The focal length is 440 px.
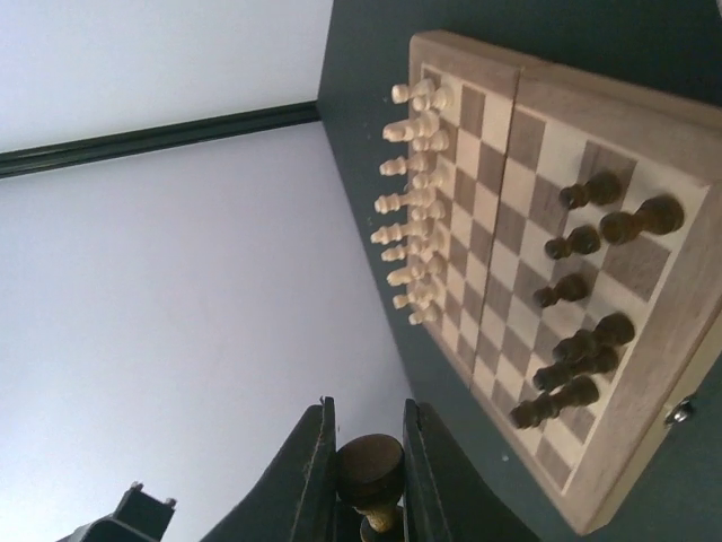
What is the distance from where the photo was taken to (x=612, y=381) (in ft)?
0.806

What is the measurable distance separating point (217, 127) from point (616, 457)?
2.550ft

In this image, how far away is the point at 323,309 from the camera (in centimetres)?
77.6

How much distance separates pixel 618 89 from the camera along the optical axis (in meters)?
0.205

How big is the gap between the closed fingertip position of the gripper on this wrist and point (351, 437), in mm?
681

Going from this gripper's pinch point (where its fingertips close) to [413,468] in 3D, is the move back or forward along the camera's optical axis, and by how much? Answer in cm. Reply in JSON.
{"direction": "back", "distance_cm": 2.3}

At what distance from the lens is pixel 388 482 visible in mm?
83

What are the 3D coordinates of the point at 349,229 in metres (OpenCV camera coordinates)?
(-0.013, -0.079, 0.821)

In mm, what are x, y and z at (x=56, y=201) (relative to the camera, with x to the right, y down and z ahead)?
(-508, -120, 741)

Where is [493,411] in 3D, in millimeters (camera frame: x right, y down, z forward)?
(122, 123, 390)

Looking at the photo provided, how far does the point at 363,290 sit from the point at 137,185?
0.441 m

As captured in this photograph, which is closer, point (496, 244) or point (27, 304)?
point (496, 244)

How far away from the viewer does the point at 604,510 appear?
11.60 inches

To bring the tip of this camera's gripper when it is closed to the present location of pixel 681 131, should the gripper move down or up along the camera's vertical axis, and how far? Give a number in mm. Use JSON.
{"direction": "up", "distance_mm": 89}

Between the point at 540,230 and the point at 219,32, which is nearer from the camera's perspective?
the point at 540,230

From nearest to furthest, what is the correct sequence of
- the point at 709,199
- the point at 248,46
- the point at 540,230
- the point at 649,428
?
the point at 709,199, the point at 649,428, the point at 540,230, the point at 248,46

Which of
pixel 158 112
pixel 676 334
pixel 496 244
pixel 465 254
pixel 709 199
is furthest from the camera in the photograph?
pixel 158 112

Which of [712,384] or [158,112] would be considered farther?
[158,112]

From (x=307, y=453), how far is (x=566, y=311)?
0.786 feet

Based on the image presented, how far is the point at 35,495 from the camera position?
636mm

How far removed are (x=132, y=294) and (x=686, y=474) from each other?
741mm

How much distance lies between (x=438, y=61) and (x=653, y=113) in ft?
0.599

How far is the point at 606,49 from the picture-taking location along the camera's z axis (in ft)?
0.730

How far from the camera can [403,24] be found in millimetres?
417

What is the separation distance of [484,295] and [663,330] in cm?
15.5

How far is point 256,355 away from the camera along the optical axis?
0.739 meters

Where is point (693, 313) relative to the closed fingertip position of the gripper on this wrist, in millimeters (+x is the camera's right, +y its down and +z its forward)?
(143, -15, 94)
